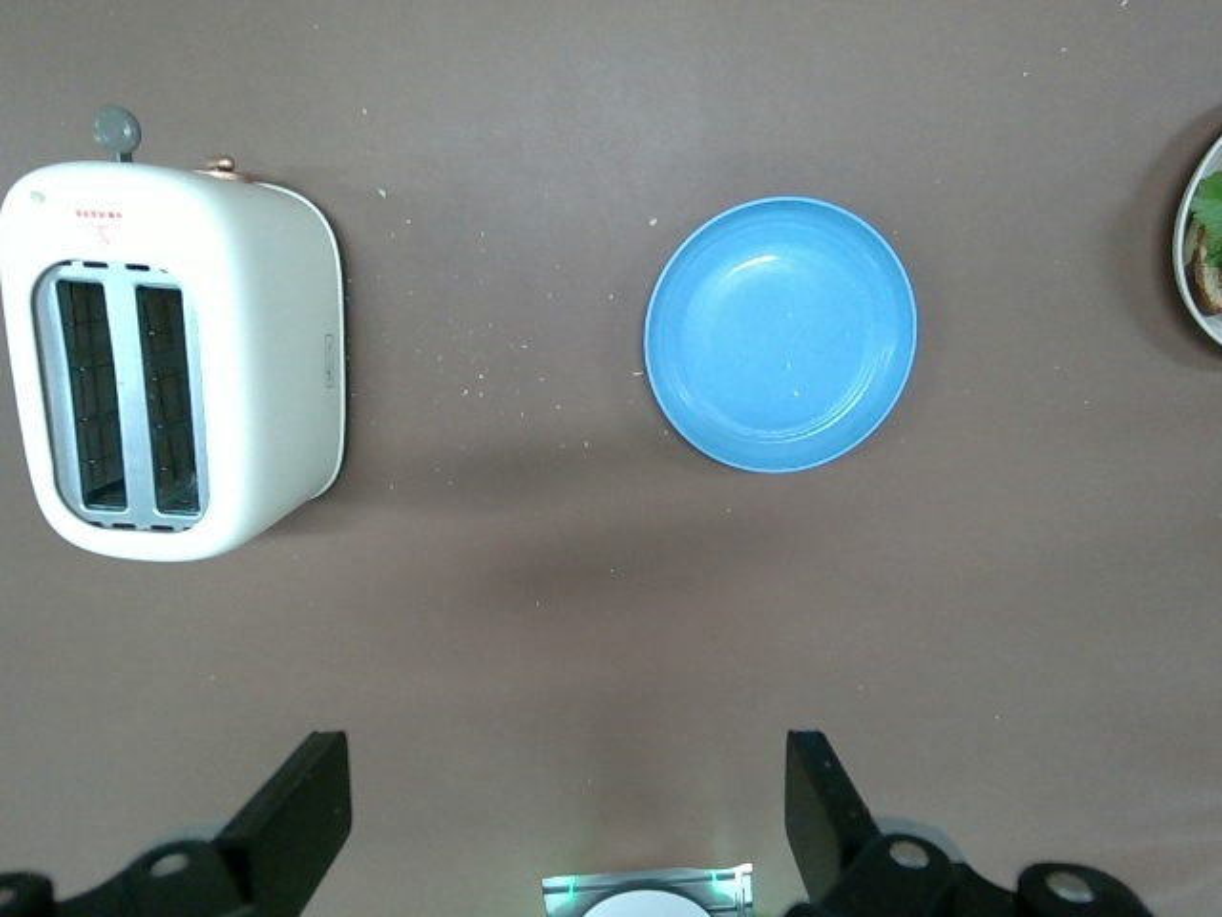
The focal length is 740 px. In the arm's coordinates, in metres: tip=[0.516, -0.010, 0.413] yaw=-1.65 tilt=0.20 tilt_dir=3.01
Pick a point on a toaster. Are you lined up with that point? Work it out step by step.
Toaster: pixel (172, 295)
Spot straight below the gripper: (608, 392)
Error right in the image: about -0.239 m
Error up in the image: about 0.087 m
Image right, in the arm's axes = (cos(yaw), sin(yaw)) = (cos(-1.65), sin(-1.65)) = (-0.079, -0.997)
Image up, in the arm's axes = (-sin(yaw), cos(yaw)) = (0.997, -0.079)
Move = error right * image right + error up * image up = -0.239 * (-0.079, -0.997) + 0.087 * (0.997, -0.079) = (0.106, 0.231) m
Target = tip + move = (0.516, -0.010) + (0.106, 0.231) = (0.622, 0.221) m
Distance to move = sqrt(0.106^2 + 0.231^2) = 0.254 m
Lined up (within 0.02 m)? 0.254 >= 0.02, so no
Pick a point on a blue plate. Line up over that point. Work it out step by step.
Blue plate: pixel (783, 310)
Spot straight below the gripper: (608, 392)
Error right in the image: about 0.132 m
Error up in the image: about 0.060 m
Image right, in the arm's axes = (cos(yaw), sin(yaw)) = (cos(-1.65), sin(-1.65)) = (-0.079, -0.997)
Image up, in the arm's axes = (-sin(yaw), cos(yaw)) = (0.997, -0.079)
Move = error right * image right + error up * image up = 0.132 * (-0.079, -0.997) + 0.060 * (0.997, -0.079) = (0.049, -0.136) m
Target = tip + move = (0.516, -0.010) + (0.049, -0.136) = (0.565, -0.146) m
Distance to move = sqrt(0.049^2 + (-0.136)^2) = 0.145 m
Lined up before the move (within 0.02 m)? 0.145 >= 0.02, so no
